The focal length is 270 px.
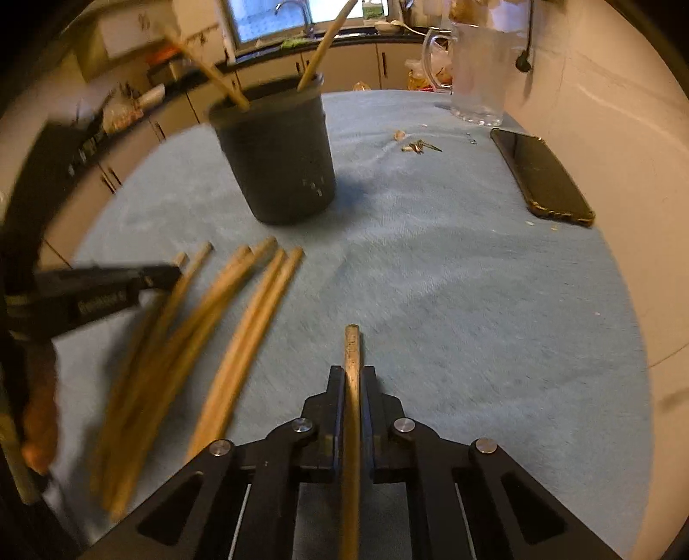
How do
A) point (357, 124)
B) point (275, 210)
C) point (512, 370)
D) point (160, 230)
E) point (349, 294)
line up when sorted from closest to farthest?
1. point (512, 370)
2. point (349, 294)
3. point (275, 210)
4. point (160, 230)
5. point (357, 124)

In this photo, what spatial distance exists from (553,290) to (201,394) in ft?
0.771

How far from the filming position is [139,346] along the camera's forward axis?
6.03 inches

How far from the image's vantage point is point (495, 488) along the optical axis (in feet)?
0.146

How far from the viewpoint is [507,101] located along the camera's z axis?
1.435 ft

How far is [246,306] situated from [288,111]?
122mm

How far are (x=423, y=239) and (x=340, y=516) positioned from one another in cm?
17.0

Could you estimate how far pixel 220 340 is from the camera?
0.494ft

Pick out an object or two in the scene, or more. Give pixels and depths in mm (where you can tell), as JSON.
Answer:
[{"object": "black phone", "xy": [543, 177], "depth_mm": 188}, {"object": "blue cloth", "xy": [452, 293], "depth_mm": 149}, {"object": "clear glass jug", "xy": [474, 69]}]

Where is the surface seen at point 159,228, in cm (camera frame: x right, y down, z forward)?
(-20.3, -8.2, 22.3)

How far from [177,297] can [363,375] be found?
0.151 meters

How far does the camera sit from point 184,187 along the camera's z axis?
256mm

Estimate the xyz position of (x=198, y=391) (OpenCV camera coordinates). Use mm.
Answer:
(-91, 52, 135)

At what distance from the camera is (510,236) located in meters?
0.166

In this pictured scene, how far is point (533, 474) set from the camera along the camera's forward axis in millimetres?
91

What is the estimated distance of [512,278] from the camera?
0.488ft

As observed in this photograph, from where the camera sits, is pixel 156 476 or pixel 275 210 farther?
pixel 275 210

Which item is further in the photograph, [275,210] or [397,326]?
[275,210]
